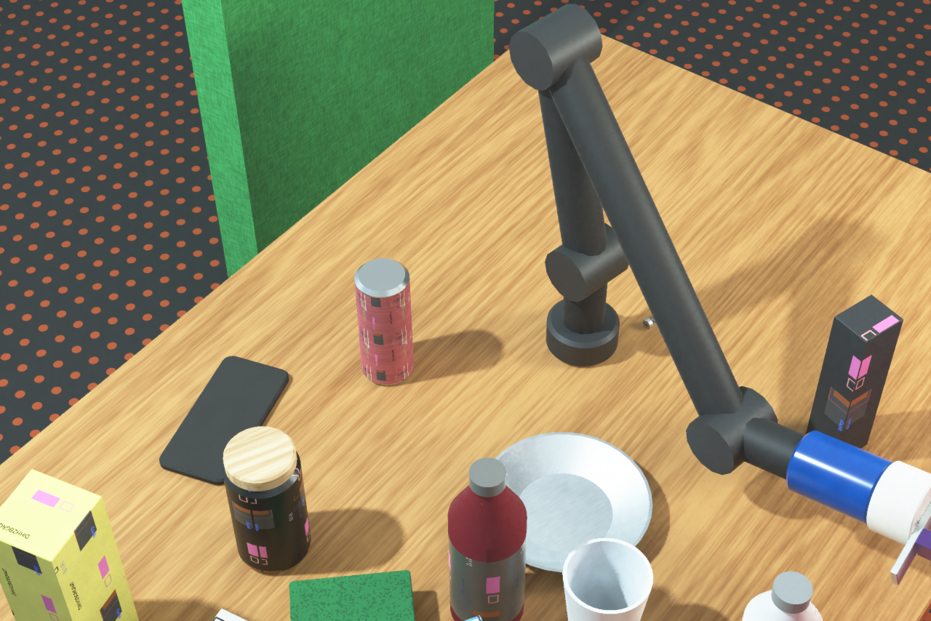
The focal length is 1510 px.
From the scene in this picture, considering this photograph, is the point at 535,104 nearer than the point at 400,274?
No

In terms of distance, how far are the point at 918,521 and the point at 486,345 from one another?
1.618ft

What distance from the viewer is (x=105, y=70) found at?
340.7 cm

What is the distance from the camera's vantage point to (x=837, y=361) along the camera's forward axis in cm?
136.8

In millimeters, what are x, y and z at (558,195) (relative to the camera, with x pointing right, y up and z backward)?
(87, 108, -1424)

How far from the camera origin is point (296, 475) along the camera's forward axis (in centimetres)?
129.9

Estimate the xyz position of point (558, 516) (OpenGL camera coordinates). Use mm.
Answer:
(87, -192, -1406)

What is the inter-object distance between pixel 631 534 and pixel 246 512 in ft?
1.143

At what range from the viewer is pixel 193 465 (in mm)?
1446

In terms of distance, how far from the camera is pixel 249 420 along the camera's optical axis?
1.484 m

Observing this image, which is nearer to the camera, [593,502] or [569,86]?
[569,86]

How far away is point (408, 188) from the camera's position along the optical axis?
1733 millimetres

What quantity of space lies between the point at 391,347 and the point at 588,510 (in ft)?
0.824

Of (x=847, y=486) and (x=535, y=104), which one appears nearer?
(x=847, y=486)

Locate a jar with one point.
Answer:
[266,499]

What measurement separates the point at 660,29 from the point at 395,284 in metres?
2.221

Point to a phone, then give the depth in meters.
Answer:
[222,417], 1.487 meters

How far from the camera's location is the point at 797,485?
130.7 cm

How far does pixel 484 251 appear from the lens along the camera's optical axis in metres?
1.660
